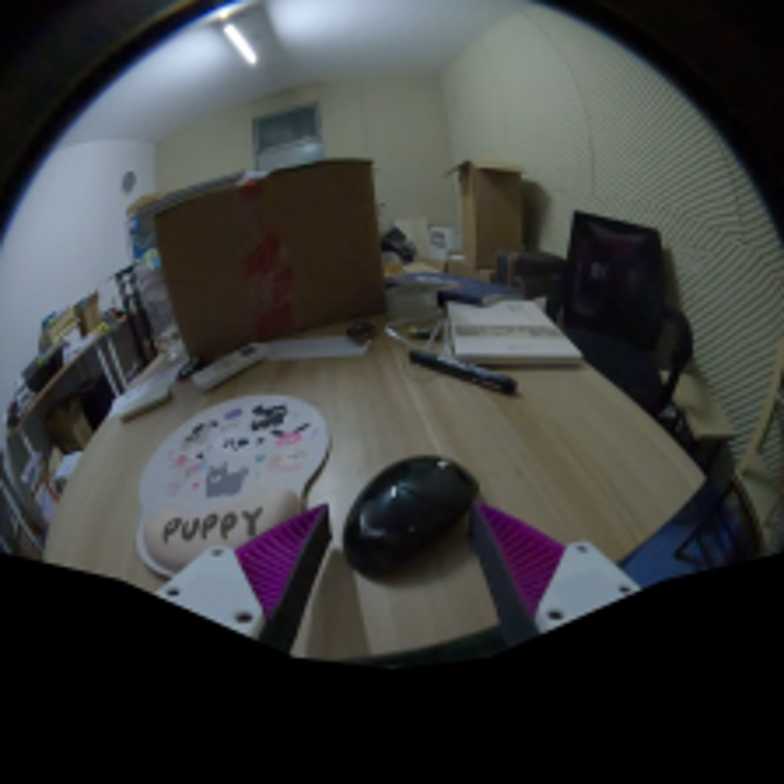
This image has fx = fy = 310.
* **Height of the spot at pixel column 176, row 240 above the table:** 25 centimeters
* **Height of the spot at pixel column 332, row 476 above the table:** 0 centimeters
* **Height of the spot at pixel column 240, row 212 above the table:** 25 centimeters
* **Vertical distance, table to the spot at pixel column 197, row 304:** 11 centimeters
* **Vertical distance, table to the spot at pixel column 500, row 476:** 0 centimeters
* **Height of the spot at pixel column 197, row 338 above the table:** 5 centimeters
